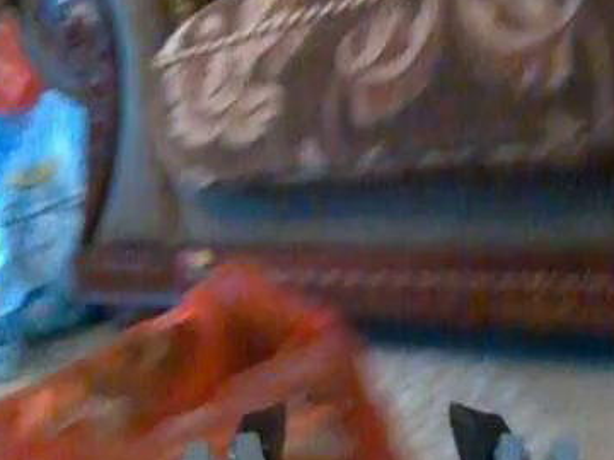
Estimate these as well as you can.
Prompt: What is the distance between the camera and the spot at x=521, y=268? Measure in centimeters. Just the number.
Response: 74.0

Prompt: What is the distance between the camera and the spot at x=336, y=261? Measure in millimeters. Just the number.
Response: 857

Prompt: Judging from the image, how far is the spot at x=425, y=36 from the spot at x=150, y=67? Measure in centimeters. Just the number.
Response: 48.3

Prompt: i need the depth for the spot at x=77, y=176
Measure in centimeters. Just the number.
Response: 117.9

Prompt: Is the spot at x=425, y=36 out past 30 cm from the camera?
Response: yep

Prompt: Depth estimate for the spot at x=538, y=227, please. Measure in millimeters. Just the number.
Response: 727

